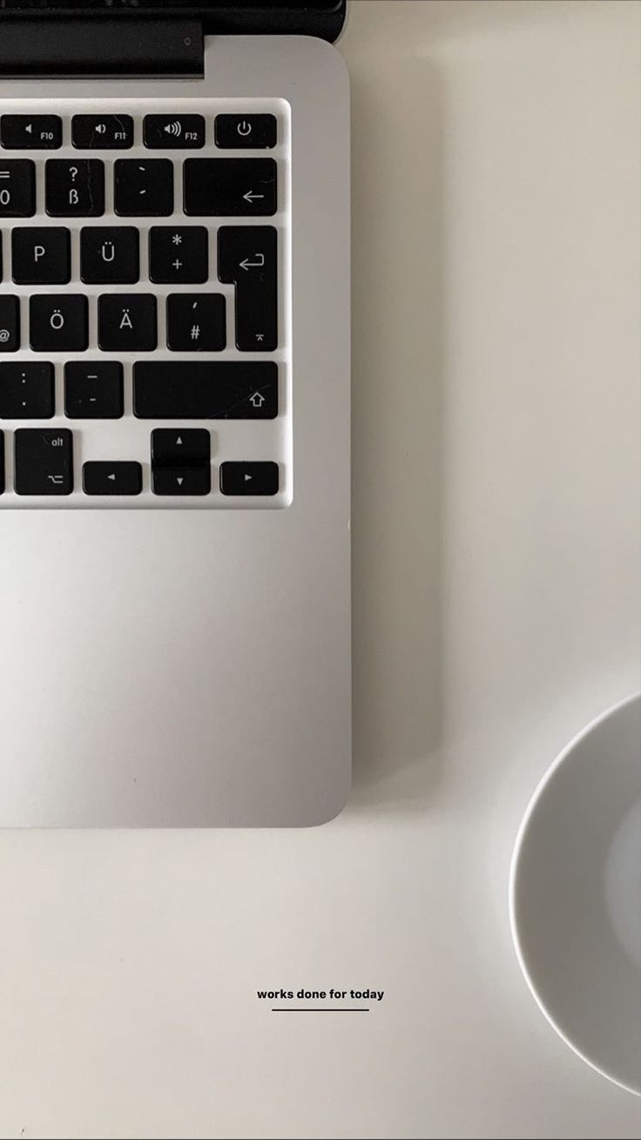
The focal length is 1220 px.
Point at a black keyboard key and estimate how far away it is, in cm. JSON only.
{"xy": [205, 390], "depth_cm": 33.9}
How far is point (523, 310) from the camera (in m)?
0.355
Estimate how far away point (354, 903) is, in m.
0.364
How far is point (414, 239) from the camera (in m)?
0.355
